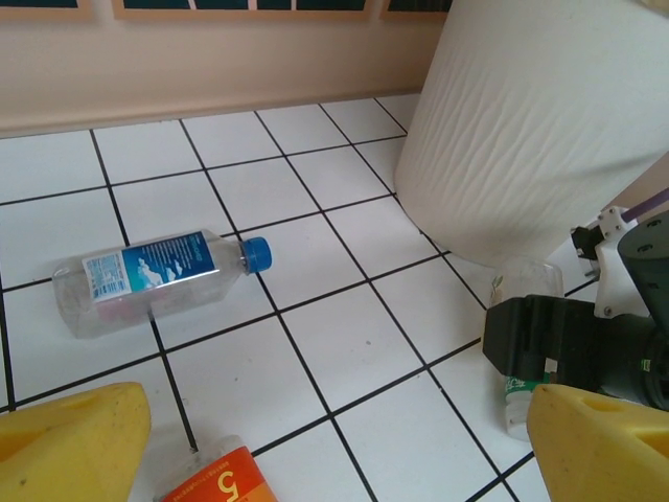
1. depth of the orange label at pixel (214,483)
22.3 cm
2. Can you tell how far the blue-labelled bottle at pixel (156,274) is from the camera?
30.8 cm
3. What is the distance between the camera and the spot at pixel (58,458)?
6.6 cm
4. For this image, determine the depth of the spot at pixel (194,160).
47.2 cm
